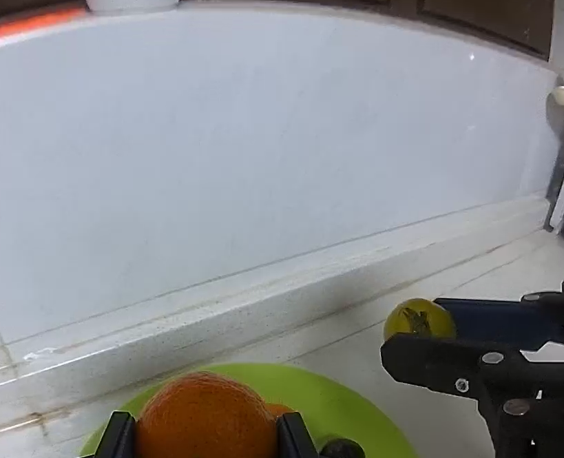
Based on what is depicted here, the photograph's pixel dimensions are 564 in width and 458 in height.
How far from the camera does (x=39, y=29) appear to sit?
16.9 cm

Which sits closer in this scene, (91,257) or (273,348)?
(91,257)

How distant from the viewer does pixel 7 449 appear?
0.703 feet

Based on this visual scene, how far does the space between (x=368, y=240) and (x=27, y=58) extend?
299mm

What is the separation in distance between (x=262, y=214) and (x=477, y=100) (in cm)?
25.6

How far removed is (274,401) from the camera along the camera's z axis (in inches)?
10.34

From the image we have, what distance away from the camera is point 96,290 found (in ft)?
0.81

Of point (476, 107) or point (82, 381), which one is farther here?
point (476, 107)

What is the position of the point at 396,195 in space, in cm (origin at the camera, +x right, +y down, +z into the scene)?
(10.2, -3.2, 36.9)

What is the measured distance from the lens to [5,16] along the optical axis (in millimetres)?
196

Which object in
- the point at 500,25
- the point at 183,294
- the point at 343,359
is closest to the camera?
the point at 183,294

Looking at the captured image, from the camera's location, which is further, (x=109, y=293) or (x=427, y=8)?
(x=427, y=8)

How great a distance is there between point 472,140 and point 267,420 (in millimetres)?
388

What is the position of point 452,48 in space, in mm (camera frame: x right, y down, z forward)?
(151, -161, 326)

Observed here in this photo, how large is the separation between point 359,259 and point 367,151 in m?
0.10

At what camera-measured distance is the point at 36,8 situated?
0.21 m

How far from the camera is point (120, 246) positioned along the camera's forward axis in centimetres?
24.4

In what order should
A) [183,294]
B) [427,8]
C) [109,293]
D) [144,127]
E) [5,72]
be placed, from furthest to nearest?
[427,8] > [183,294] > [109,293] > [144,127] > [5,72]

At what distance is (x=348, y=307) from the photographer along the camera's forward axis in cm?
37.7

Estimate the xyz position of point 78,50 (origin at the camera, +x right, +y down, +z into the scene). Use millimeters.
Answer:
(-95, -94, 182)

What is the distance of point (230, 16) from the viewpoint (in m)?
0.22

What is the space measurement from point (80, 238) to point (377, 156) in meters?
0.23

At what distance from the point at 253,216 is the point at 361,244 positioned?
0.389ft
